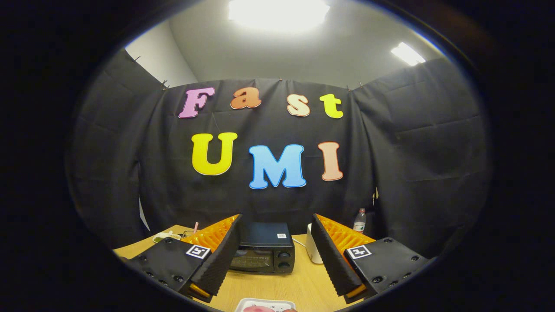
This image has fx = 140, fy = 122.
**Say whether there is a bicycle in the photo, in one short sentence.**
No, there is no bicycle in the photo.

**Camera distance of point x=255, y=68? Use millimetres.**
Roughly 2031 mm.

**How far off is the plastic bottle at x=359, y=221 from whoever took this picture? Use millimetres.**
About 547 mm from the camera.

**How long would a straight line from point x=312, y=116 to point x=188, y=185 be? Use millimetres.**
Looks like 1048 mm.

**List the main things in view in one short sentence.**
There are colourful letters on a black curtain, a black toaster oven, a bottle, a wooden table and two gripper fingers.

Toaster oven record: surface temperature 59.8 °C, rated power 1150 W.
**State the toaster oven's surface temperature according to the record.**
59.8 °C

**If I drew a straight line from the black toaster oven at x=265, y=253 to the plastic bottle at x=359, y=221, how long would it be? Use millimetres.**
That's roughly 474 mm.

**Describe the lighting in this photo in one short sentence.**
The scene is lit by bright ceiling lights, with dark corners around the round fisheye view.

